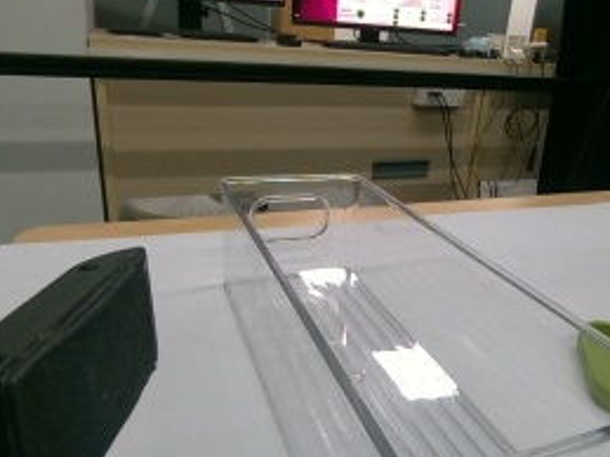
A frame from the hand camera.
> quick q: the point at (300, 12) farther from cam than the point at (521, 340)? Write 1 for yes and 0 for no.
1
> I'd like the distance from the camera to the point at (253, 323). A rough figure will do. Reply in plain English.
Roughly 262 mm.
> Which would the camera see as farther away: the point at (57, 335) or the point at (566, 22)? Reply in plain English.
the point at (566, 22)
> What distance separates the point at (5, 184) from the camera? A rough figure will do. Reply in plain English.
The depth is 1339 mm.
